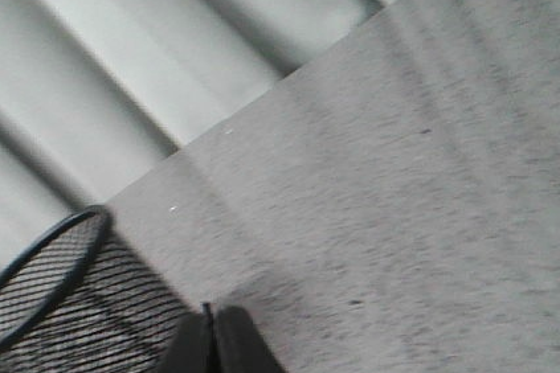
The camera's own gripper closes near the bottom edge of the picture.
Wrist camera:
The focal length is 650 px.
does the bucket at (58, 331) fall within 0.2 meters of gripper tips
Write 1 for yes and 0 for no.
1
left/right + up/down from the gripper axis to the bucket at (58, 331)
left by 0.057 meters and down by 0.065 meters
